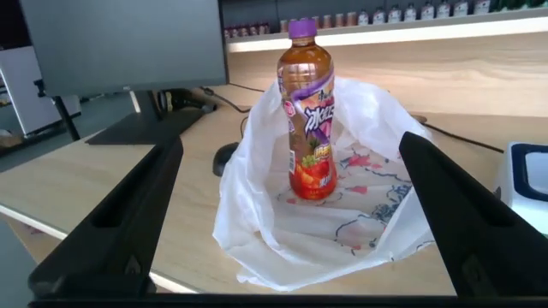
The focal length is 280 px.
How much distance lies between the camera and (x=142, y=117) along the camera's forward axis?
755mm

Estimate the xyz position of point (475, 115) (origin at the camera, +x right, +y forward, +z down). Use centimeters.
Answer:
(39.7, 54.4, -7.7)

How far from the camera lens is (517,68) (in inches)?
19.15

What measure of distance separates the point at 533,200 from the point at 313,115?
0.217 meters

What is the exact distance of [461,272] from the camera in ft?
0.269

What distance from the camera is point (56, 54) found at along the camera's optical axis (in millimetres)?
661

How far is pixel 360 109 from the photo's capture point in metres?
0.446

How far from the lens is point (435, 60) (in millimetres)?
532

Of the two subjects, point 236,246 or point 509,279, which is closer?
point 509,279

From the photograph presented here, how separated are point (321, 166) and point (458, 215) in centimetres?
27.0

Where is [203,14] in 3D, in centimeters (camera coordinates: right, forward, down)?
(-13.3, 54.5, -27.3)

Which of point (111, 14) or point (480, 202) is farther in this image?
point (111, 14)

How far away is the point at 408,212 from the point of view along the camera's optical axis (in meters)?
0.291

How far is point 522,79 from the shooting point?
49.0 centimetres

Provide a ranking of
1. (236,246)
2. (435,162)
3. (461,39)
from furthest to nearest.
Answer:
(461,39), (236,246), (435,162)

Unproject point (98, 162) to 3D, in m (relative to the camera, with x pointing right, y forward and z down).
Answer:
(-0.356, 0.575, 0.016)

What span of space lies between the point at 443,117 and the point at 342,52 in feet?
0.792

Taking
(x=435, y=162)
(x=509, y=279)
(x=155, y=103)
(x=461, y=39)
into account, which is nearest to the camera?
(x=509, y=279)

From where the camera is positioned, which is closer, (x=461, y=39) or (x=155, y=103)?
(x=461, y=39)

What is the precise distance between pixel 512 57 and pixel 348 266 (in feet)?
1.620

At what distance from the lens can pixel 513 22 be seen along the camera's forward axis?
387mm

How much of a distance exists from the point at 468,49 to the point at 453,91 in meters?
0.079

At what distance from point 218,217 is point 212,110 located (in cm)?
47.8
